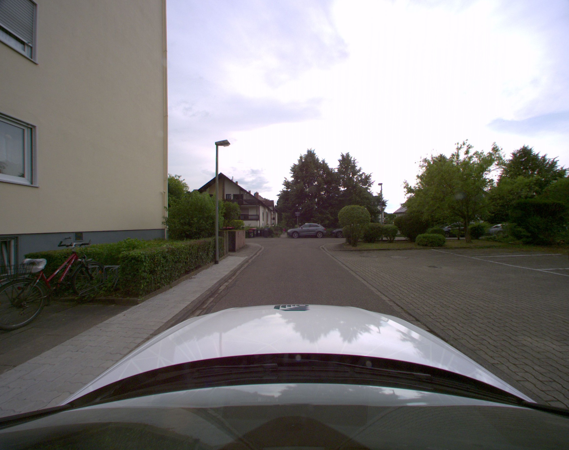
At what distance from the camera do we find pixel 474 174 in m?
12.0

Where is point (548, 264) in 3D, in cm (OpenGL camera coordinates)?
(933, -144, -764)

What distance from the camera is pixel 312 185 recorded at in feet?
87.4

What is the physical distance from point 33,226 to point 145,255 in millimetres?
3111

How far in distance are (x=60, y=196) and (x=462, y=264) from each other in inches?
504

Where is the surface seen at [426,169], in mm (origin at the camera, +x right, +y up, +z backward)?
(8478, 3261, -13042)

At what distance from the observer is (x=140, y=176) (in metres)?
8.24

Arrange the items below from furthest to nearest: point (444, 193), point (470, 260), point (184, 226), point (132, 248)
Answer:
point (444, 193) → point (470, 260) → point (184, 226) → point (132, 248)

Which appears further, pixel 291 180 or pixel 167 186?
pixel 291 180

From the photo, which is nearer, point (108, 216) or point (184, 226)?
point (108, 216)

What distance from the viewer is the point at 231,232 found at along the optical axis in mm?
11238

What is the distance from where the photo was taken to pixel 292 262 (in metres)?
8.41

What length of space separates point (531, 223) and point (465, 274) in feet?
32.0

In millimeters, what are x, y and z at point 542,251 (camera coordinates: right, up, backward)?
(12324, -1311, -10328)

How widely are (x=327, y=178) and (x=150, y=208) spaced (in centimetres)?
2136

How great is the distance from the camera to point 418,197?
1474 cm

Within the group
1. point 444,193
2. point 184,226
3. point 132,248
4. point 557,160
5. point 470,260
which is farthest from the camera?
point 557,160

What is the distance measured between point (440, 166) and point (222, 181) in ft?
117

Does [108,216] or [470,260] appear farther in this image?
[470,260]

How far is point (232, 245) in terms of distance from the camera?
11.2m

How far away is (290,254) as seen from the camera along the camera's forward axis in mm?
10721

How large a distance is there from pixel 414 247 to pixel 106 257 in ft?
45.7

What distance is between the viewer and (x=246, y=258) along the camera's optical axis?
9.46 metres
